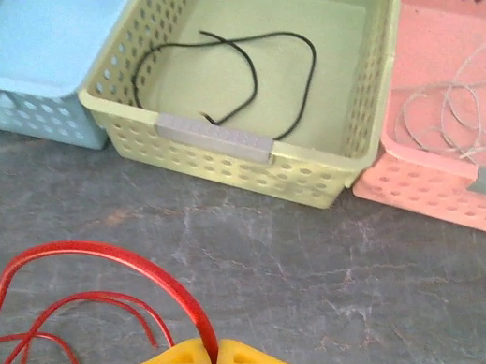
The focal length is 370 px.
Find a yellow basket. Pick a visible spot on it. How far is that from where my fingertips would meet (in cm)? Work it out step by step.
Where the fingertips would meet: pixel (218, 359), depth ≈ 9.3 cm
Yellow basket: pixel (183, 83), depth ≈ 36.4 cm
Forward = object depth - fingertip depth = 36.4 - 9.3 = 27.1 cm
Right of the fingertips ≈ -3.4 cm
Down from the fingertips ≈ -17.2 cm
Distance = √(forward² + right² + down²) = √(27.1² + (-3.4)² + (-17.2)²) = 32.3 cm
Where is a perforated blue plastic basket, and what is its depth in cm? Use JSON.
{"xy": [2, 65], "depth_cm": 37.6}
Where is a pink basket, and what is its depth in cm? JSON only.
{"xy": [448, 187], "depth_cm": 25.6}
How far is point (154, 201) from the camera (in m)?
0.315
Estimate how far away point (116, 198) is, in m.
0.316
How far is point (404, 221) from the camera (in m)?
0.307
